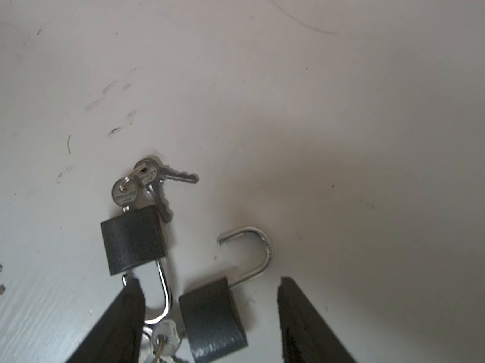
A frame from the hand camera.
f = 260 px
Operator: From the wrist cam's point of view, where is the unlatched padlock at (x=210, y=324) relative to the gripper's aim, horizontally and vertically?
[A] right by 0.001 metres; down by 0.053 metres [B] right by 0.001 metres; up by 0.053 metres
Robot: [A]
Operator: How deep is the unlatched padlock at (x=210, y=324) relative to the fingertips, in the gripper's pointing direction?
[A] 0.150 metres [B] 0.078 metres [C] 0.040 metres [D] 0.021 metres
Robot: [D]
